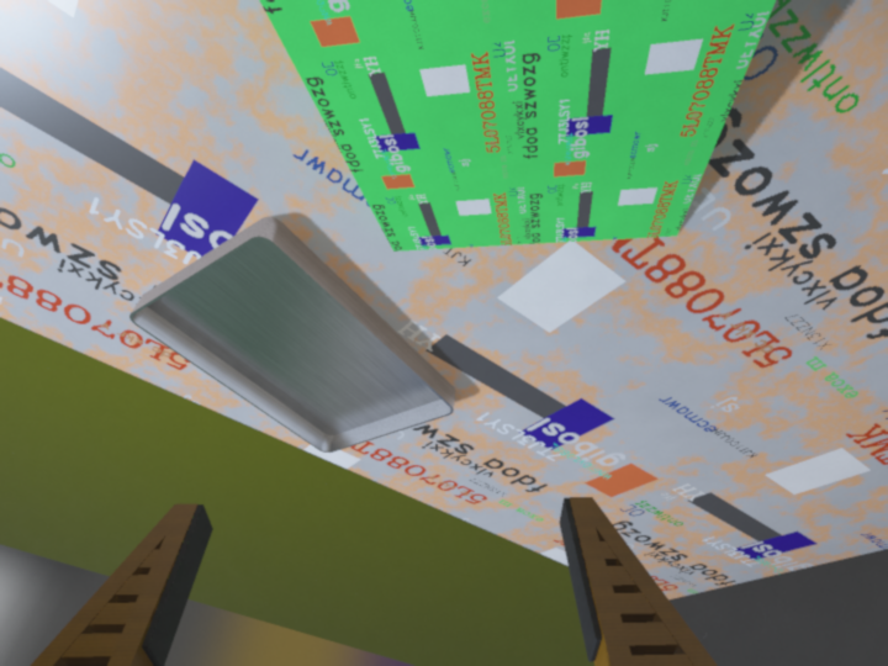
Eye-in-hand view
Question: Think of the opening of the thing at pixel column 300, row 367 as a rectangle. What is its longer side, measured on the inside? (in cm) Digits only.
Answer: 18.8

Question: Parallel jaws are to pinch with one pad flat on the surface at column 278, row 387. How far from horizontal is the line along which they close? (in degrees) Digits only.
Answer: 90

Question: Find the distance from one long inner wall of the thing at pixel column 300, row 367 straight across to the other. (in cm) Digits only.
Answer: 13.2

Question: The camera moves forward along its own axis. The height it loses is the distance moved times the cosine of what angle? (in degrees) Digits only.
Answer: 48

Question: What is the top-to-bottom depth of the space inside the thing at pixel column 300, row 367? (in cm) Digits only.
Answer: 1.6

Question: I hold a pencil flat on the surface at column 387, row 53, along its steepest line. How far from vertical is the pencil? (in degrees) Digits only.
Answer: 67

